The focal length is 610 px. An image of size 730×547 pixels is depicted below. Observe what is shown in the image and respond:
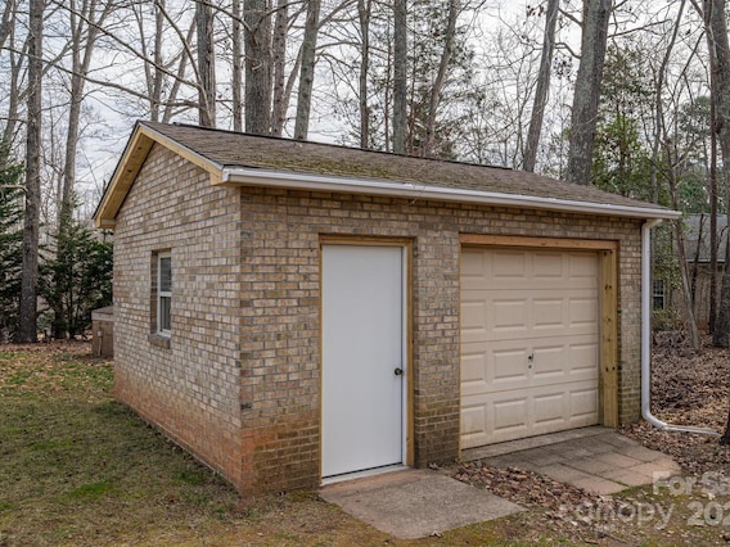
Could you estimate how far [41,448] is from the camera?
7107 mm

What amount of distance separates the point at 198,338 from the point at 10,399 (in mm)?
5529

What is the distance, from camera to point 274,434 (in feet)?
17.8

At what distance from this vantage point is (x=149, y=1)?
39.1 feet

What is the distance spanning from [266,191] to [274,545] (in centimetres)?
288

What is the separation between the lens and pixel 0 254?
710 inches

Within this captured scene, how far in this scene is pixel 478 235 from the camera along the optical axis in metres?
6.78

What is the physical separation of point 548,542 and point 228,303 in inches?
129

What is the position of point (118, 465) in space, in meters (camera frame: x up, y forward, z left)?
(-2.02, 6.46, 2.58)

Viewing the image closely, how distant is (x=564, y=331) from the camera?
25.4 ft

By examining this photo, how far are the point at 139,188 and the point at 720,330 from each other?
48.7 ft

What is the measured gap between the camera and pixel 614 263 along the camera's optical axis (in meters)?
7.92

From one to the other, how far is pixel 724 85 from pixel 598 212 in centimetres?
197

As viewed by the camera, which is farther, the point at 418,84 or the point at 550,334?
the point at 418,84

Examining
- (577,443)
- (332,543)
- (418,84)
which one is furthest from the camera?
(418,84)

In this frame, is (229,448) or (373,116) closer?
(229,448)

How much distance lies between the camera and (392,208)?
6102mm

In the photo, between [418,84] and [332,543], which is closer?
[332,543]

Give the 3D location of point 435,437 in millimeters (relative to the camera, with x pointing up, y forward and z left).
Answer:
(-1697, 6326, -726)

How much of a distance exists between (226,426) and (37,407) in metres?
5.24

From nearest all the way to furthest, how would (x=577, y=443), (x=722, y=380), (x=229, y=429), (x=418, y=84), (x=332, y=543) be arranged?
(x=332, y=543), (x=229, y=429), (x=577, y=443), (x=722, y=380), (x=418, y=84)

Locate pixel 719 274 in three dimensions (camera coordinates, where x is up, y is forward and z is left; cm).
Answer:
(-2, 2096, -1224)

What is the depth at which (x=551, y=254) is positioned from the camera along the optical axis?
7.60 m
